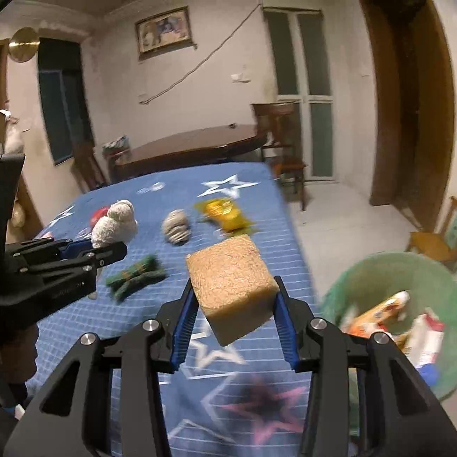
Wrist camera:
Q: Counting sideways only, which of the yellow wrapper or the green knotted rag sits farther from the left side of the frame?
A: the yellow wrapper
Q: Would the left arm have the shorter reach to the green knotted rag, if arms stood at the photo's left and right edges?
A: yes
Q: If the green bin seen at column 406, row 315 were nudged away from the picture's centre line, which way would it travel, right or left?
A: right
